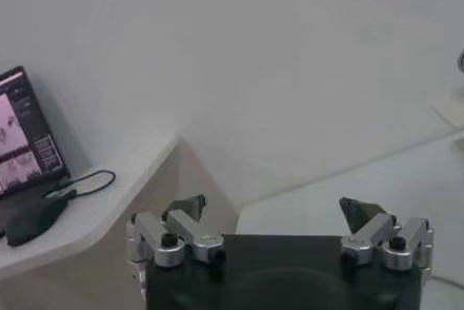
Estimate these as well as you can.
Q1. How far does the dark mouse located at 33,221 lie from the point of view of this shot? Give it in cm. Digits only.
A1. 48.0

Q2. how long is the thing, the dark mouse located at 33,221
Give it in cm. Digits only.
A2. 11.5

